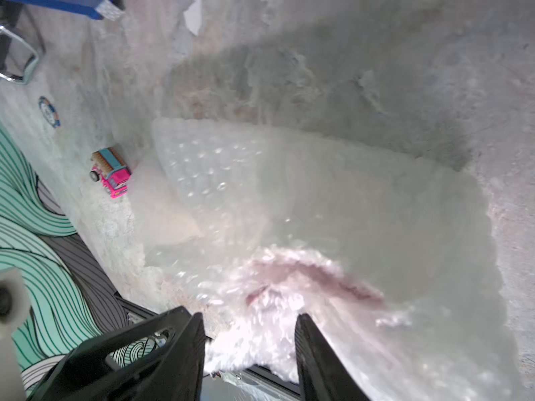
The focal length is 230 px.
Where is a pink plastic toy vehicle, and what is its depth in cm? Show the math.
Pixel: (110, 170)
Opposite edges: (100, 180), (123, 161)
Size in the image = √((123 - 100)² + (180 - 161)²) = 30 px
Real size ≈ 3.4 cm
Depth = focal length × real size / size in the image = 230 × 3.4 / 30 = 26.1 cm
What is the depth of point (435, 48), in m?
0.10
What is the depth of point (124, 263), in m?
0.46
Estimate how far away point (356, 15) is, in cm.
10.8
